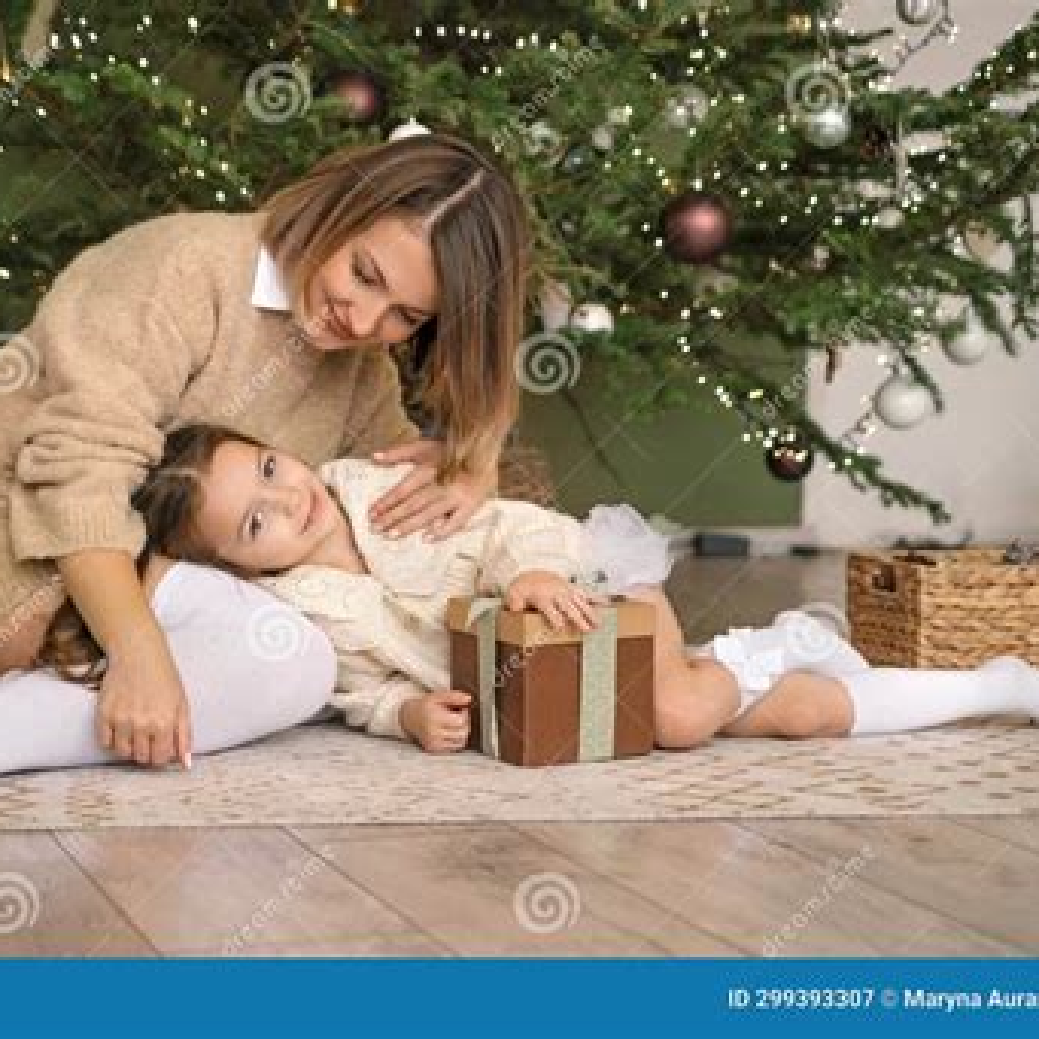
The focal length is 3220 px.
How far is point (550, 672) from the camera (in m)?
3.015
